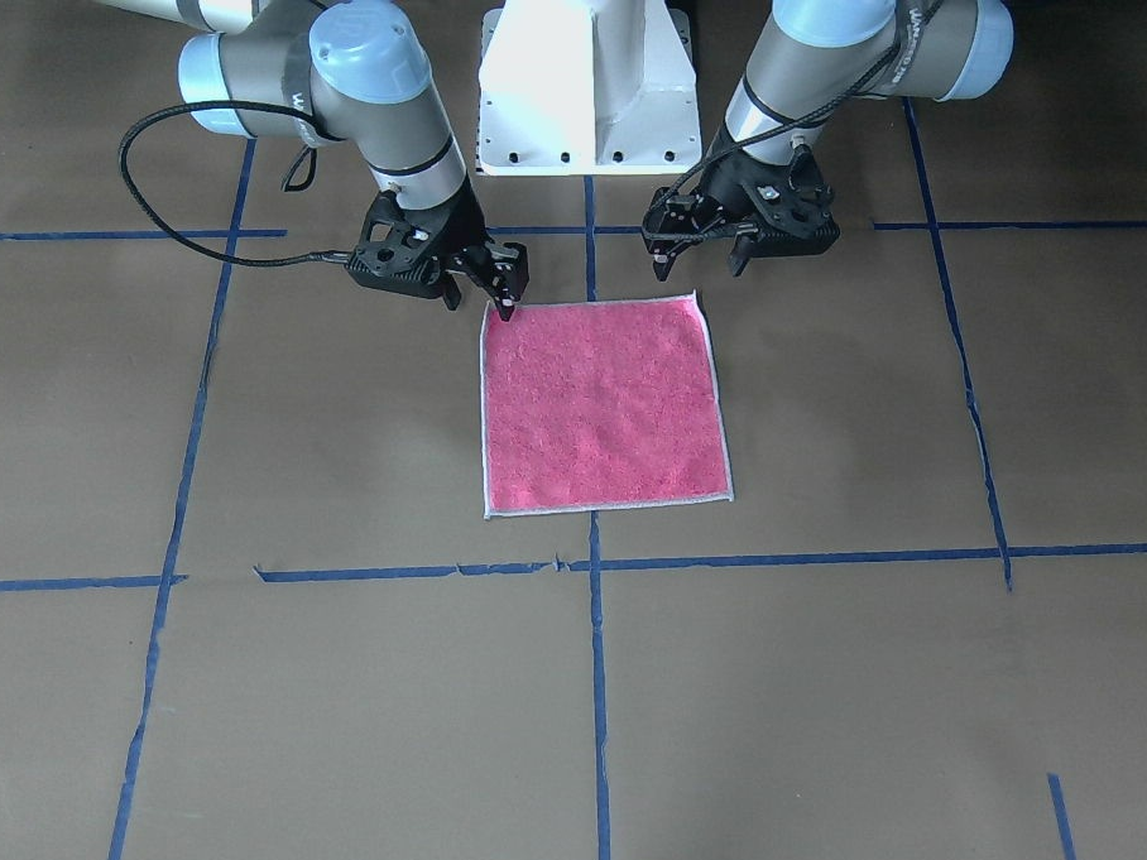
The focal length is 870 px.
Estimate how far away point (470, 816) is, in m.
0.744
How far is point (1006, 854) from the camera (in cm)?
74.3
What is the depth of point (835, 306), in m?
0.969
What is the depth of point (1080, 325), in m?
0.973
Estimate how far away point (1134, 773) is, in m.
0.779
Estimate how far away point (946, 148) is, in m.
1.071
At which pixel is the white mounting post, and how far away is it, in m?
(565, 86), 1.004 m
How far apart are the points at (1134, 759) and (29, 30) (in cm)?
147.4
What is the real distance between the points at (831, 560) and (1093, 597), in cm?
25.5
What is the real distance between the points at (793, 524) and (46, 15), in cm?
111.4
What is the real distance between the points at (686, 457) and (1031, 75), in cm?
71.4
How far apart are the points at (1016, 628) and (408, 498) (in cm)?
59.7
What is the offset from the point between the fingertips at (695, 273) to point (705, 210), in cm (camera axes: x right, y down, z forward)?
0.4, -3.4, -9.8
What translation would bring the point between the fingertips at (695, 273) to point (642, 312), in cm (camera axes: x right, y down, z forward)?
-5.4, 2.4, 8.7
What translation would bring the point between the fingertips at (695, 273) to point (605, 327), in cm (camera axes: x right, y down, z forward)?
-9.3, 4.2, 7.5
